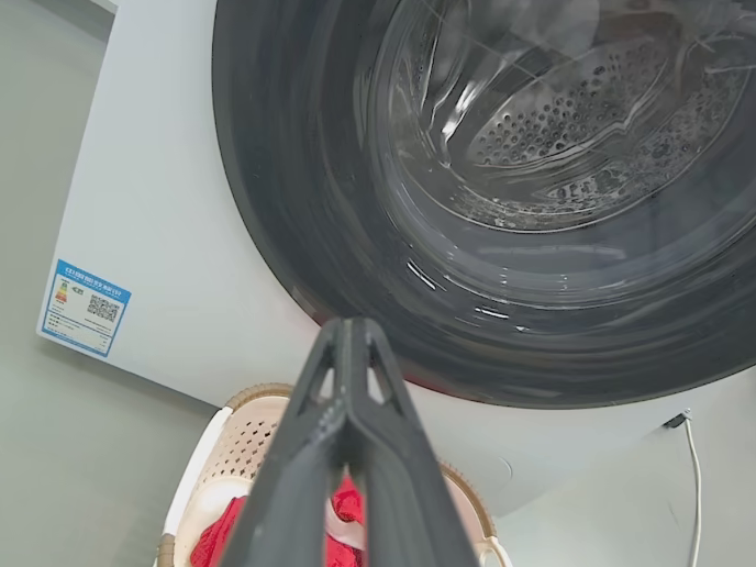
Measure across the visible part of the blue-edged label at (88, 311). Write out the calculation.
Actual size ~ 7.1 cm
Opposite edges: (50, 295), (118, 325)
Apparent size = sqrt((118 - 50)**2 + (325 - 295)**2) = 74 px
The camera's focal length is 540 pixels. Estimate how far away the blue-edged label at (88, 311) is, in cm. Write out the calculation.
Depth = focal length * actual size / apparent size = 540 * 7.1 / 74 = 51.8 cm
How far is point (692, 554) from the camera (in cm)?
98.9
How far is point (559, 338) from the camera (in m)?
0.459
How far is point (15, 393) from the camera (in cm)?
54.4
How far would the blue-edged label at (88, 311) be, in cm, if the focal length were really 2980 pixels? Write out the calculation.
Depth = focal length * actual size / apparent size = 2980 * 7.1 / 74 = 285.9 cm
